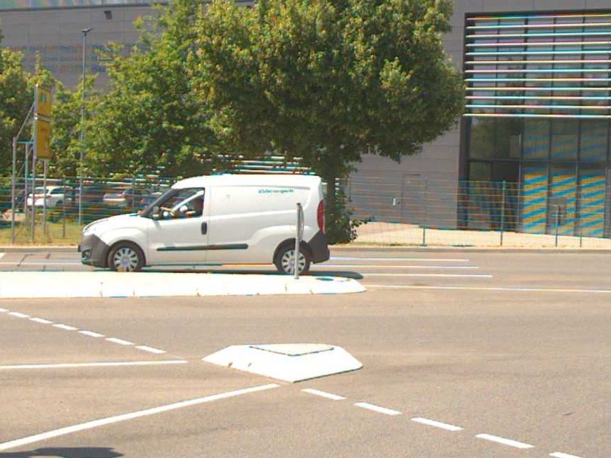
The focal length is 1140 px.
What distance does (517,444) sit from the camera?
7.97m

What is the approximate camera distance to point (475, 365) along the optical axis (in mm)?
11698

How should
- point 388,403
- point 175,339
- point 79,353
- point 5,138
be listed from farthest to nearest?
point 5,138, point 175,339, point 79,353, point 388,403

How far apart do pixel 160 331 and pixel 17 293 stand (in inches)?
159

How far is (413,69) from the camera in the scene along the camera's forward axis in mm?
29713

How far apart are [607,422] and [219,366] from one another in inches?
159

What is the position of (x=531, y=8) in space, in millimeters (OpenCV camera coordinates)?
(10665, -9912, 53147)

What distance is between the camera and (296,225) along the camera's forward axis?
21.2 metres

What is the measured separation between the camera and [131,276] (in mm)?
19554

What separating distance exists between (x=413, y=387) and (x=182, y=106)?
30372 millimetres

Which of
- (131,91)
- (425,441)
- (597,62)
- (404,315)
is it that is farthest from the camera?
(597,62)

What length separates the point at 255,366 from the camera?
11.0 m

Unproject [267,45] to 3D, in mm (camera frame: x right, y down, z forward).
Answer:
(-975, -4438, 28871)

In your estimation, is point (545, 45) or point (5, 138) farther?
point (545, 45)

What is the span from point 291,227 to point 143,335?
8.00 metres

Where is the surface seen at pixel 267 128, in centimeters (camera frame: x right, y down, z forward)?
(-103, -258, 3060)

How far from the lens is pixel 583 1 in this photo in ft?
170

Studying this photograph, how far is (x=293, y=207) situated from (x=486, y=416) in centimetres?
1240

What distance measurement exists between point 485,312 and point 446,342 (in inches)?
124

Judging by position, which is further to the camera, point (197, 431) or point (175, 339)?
point (175, 339)

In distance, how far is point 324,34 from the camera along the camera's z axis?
28.4 metres

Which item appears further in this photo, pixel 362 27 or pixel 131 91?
pixel 131 91

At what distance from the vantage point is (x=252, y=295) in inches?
722
